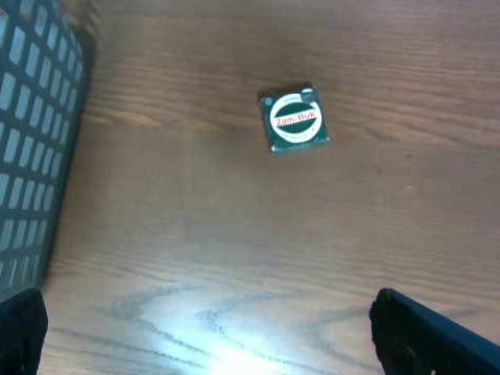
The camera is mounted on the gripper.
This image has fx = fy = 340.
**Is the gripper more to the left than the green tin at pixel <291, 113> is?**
yes

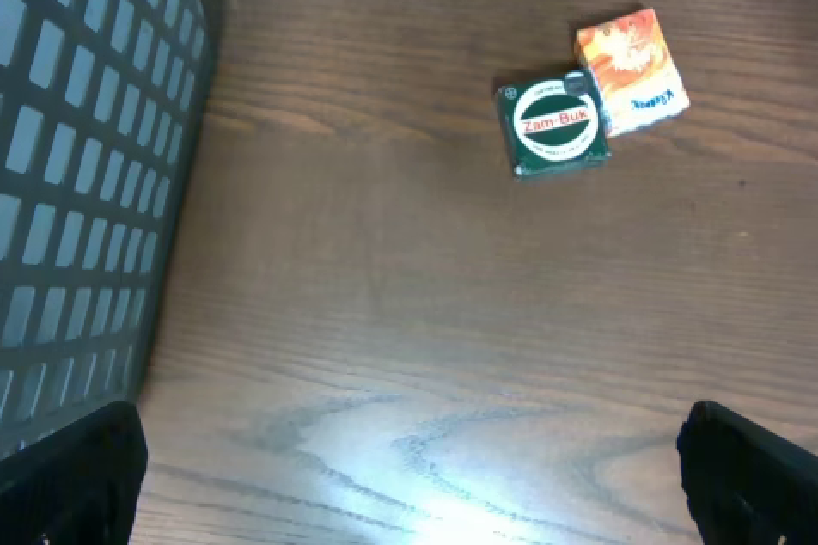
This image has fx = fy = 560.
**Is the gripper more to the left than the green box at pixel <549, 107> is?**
yes

